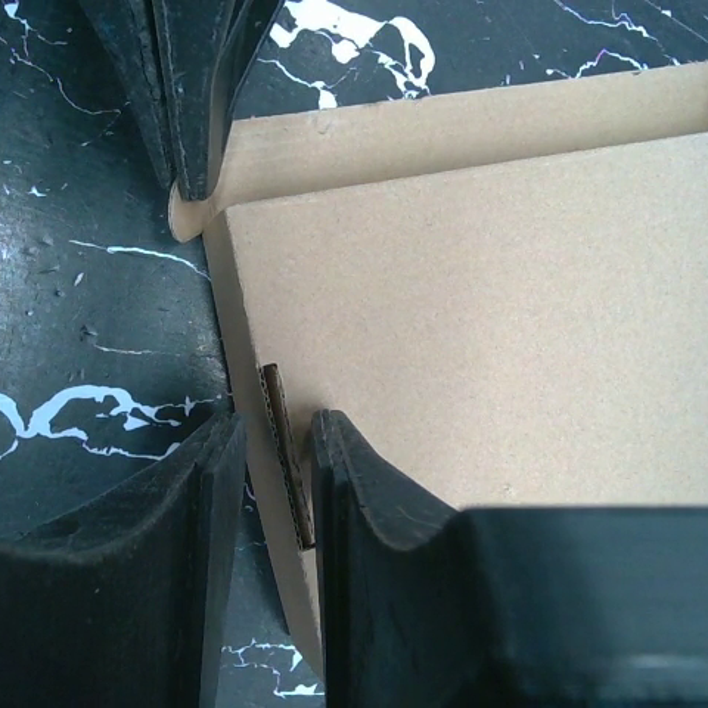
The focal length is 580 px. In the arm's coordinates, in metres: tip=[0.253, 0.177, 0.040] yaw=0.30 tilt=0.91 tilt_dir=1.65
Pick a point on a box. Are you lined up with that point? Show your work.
Box: pixel (519, 276)
Spot straight below the gripper: (271, 424)
Error right in the image ≈ 0.070 m
Error up in the image ≈ 0.040 m
Image right, in the arm's axes = (cos(yaw), sin(yaw)) = (cos(0.30), sin(0.30)) = (0.955, 0.296)
Image up, in the arm's axes = (-sin(yaw), cos(yaw)) = (-0.296, 0.955)
Move = error right * image right + error up * image up = 0.070 * (0.955, 0.296) + 0.040 * (-0.296, 0.955) = (0.055, 0.059) m
New position = tip + move = (0.253, 0.177) + (0.055, 0.059) = (0.308, 0.236) m
Distance to move = sqrt(0.055^2 + 0.059^2) = 0.081 m
Lined up (within 0.02 m)? 0.081 >= 0.02, so no
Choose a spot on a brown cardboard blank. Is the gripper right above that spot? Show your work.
Brown cardboard blank: pixel (300, 154)
Spot straight below the gripper: (271, 424)
Error right in the image ≈ 0.015 m
Error up in the image ≈ 0.079 m
Image right, in the arm's axes = (cos(yaw), sin(yaw)) = (cos(0.30), sin(0.30)) = (0.955, 0.296)
Image up, in the arm's axes = (-sin(yaw), cos(yaw)) = (-0.296, 0.955)
Move = error right * image right + error up * image up = 0.015 * (0.955, 0.296) + 0.079 * (-0.296, 0.955) = (-0.009, 0.080) m
New position = tip + move = (0.253, 0.177) + (-0.009, 0.080) = (0.244, 0.257) m
Distance to move = sqrt((-0.009)^2 + 0.080^2) = 0.081 m
Lined up (within 0.02 m)? 0.081 >= 0.02, so no
